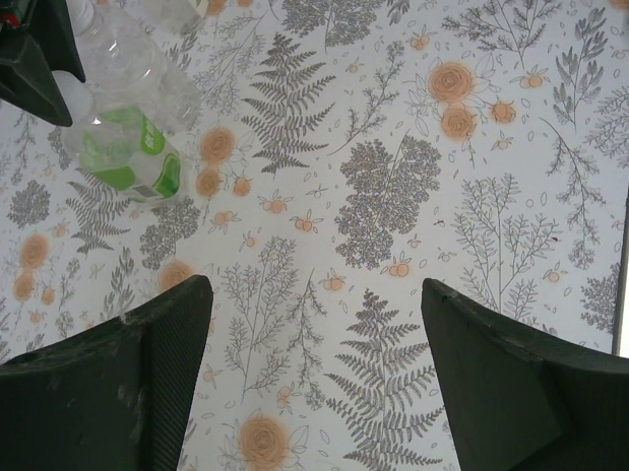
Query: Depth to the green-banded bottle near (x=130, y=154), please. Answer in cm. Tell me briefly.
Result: Roughly 32.8 cm from the viewpoint.
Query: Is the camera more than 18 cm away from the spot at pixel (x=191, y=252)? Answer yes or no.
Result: Yes
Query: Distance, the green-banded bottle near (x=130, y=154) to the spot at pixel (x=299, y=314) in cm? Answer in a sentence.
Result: They're about 20.0 cm apart.
